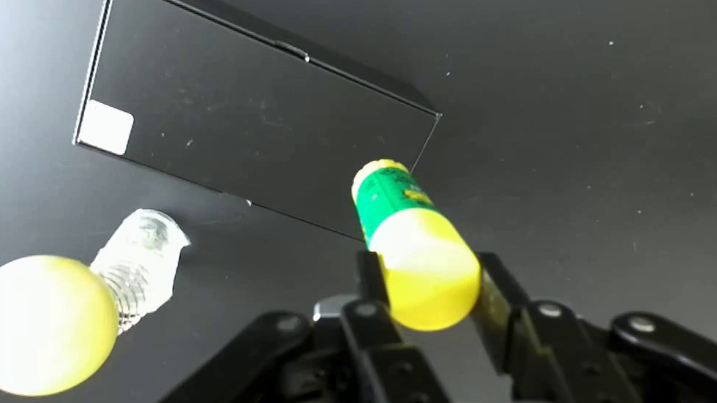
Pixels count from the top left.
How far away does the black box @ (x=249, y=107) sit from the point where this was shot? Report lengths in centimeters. 31.8
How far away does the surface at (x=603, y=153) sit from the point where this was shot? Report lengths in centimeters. 44.7
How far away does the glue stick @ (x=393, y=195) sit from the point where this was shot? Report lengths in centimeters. 20.2
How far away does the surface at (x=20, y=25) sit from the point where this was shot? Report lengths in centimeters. 35.4
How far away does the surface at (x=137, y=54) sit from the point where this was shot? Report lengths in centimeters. 29.8
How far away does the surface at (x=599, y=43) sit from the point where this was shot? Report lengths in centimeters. 40.9
